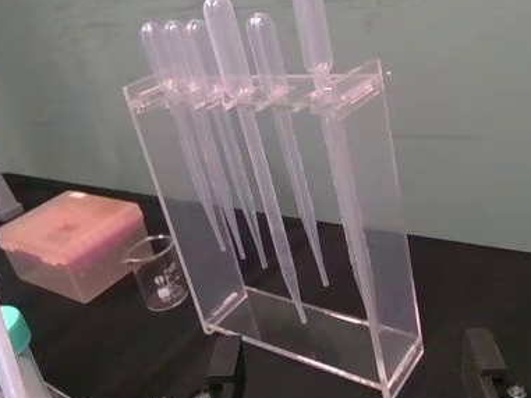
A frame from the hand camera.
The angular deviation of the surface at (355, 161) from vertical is 2 degrees.
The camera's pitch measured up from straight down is 64 degrees.
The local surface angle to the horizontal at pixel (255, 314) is 2 degrees.
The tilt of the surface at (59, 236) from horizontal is 4 degrees.
